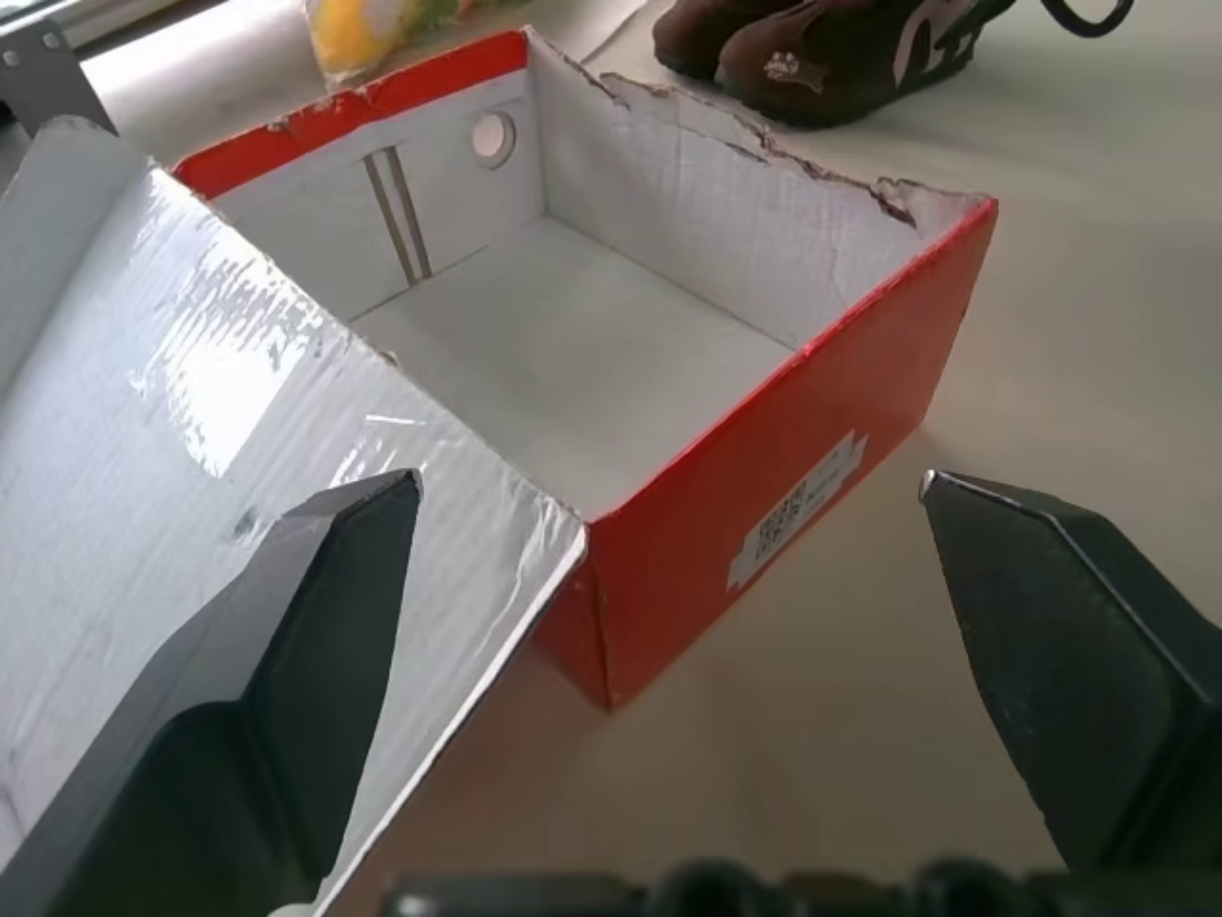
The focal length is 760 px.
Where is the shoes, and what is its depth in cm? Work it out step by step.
Position in the image: (821, 46)
Endpoints: (665, 64), (965, 64)
Apparent size = 965 - 665 = 300 px
Real size ≈ 14.8 cm
Distance = focal length · real size / apparent size = 760 · 14.8 / 300 = 37.5 cm
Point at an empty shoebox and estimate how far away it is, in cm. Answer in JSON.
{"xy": [764, 518], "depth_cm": 19.1}
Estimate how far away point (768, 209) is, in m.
0.255
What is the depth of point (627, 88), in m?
0.274
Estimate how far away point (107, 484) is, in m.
0.187
